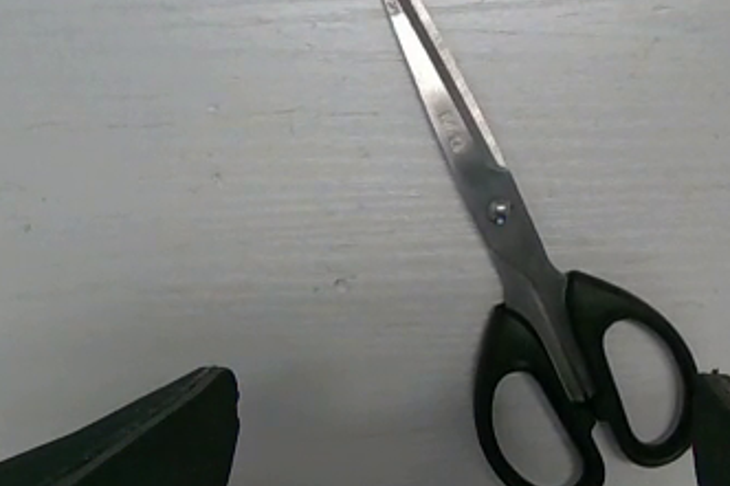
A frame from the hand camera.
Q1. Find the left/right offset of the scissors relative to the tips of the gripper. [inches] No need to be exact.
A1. 1 right

